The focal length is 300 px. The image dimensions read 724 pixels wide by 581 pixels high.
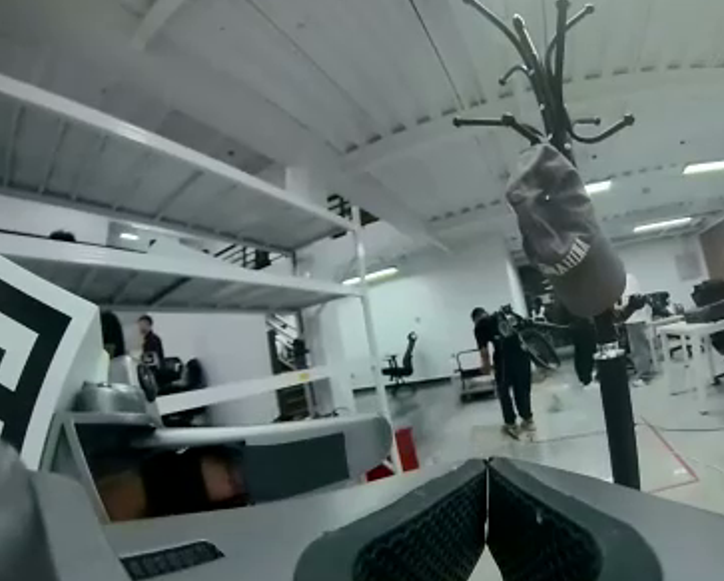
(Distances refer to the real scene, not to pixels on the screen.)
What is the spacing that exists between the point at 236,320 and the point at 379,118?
10.022 ft

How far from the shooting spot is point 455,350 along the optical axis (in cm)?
452.0

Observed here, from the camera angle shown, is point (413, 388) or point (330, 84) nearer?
point (330, 84)

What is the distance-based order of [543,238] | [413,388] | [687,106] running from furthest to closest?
[413,388], [687,106], [543,238]

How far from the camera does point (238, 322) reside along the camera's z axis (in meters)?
4.150

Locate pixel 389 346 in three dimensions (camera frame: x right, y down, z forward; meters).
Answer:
(0.447, 0.949, 5.144)

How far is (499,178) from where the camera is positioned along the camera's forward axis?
3.192m

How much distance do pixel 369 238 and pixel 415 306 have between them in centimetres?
133.8

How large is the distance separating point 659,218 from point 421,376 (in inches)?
179.10

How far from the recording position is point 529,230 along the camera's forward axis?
336mm

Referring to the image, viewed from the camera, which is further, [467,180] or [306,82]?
[467,180]

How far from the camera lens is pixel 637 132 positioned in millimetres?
1974

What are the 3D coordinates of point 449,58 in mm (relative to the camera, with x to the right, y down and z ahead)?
(441, -1559, 1719)

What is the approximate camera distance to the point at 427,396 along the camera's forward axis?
4667mm

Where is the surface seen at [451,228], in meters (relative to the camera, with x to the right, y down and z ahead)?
(1.246, -0.921, 4.205)

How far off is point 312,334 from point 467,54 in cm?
211.5

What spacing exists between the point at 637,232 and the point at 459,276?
2899 millimetres

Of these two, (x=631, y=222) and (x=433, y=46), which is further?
(x=631, y=222)

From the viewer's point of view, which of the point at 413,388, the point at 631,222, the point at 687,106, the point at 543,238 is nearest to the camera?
the point at 543,238

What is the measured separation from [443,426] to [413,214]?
9.052 ft

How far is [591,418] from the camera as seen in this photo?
2041mm

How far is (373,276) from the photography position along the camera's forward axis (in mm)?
5316

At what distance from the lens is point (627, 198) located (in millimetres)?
2998
